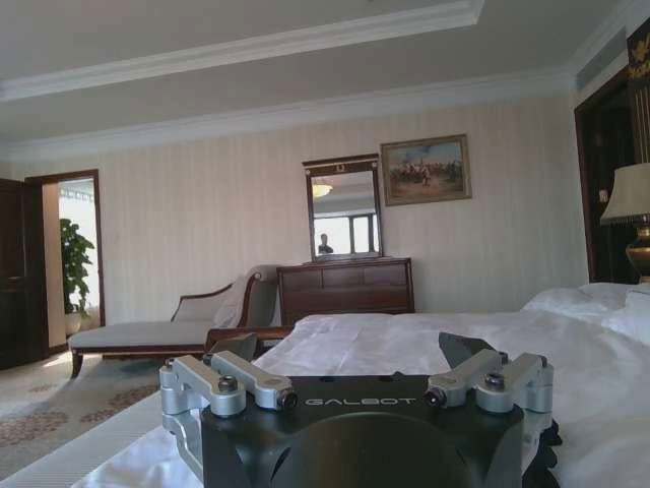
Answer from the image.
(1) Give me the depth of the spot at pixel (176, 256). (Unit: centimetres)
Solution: 410.3 cm from the camera.
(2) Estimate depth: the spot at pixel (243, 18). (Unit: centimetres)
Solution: I'd estimate 269.8 cm.
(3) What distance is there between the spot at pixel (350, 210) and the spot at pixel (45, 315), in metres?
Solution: ~3.570 m
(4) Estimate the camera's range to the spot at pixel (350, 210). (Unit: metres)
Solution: I'd estimate 3.791 m.
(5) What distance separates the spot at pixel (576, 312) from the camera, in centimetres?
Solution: Roughly 142.1 cm.
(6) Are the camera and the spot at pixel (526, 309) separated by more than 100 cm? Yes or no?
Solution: yes
